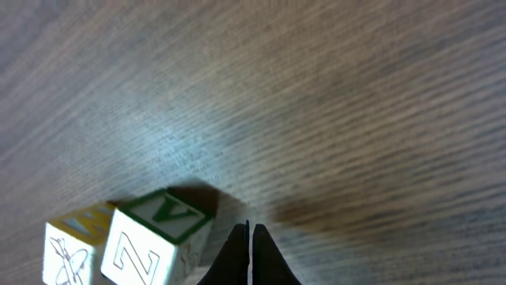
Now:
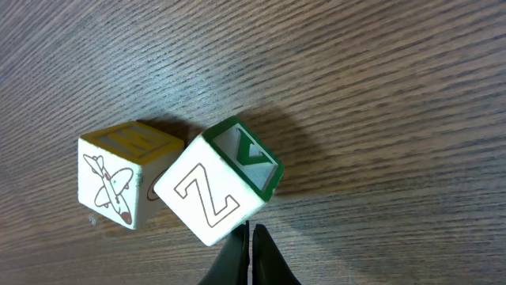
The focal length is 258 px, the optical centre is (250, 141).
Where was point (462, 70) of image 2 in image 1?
[346, 158]
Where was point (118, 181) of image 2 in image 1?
[76, 261]
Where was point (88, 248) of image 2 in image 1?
out of view
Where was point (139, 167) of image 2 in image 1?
[92, 248]
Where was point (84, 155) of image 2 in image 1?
[51, 238]
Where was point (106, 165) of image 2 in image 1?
[66, 247]
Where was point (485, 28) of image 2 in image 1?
[354, 127]
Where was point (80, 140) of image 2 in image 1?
[48, 224]
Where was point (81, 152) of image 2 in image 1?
[48, 235]
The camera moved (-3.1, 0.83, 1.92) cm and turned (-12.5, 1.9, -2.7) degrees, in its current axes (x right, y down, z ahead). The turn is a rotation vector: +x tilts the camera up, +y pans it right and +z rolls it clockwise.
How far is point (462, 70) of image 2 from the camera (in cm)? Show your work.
In image 1: (346, 158)
Lens distortion: small
Without the rotation = (346, 158) rotated by (12.5, -1.9, 2.7) degrees = (337, 106)
Disparity in x = 337 − 462 = -125 px
Pixels from centre = 337 − 250 = 87 px
Depth = (focal length × move right − pixels from centre × move ahead) / disparity = (258 × (-3.1) − 87 × 1.92) / (-125) = (-799.8 − 167.04) / (-125) = -966.84 / (-125) = 7.7 cm
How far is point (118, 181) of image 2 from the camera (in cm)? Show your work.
In image 1: (76, 261)
Lens distortion: small
Without the rotation = (76, 261) rotated by (12.5, -1.9, 2.7) degrees = (72, 192)
Disparity in x = 72 − 118 = -46 px
Pixels from centre = 72 − 250 = -178 px
Depth = (focal length × move right − pixels from centre × move ahead) / disparity = (258 × (-3.1) − (-178) × 1.92) / (-46) = (-799.8 − (-341.76)) / (-46) = -458.04 / (-46) = 10.0 cm
